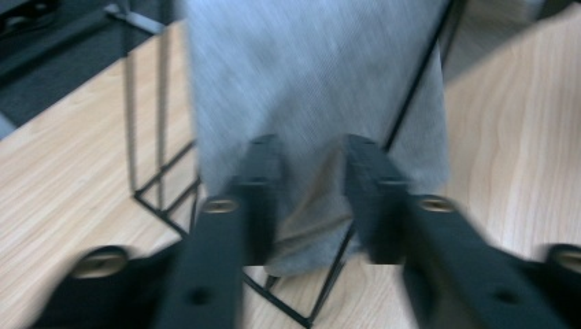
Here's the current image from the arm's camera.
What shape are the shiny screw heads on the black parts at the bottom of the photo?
Round
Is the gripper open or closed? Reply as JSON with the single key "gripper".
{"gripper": "open"}
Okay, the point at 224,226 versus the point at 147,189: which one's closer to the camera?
the point at 224,226
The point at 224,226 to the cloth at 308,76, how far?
7.9 cm
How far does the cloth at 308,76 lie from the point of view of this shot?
12.3 cm
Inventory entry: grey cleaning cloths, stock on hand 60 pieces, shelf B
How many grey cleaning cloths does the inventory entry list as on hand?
60 pieces
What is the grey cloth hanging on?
The grey cloth is hanging on a black wire rack.
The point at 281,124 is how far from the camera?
12.2 cm
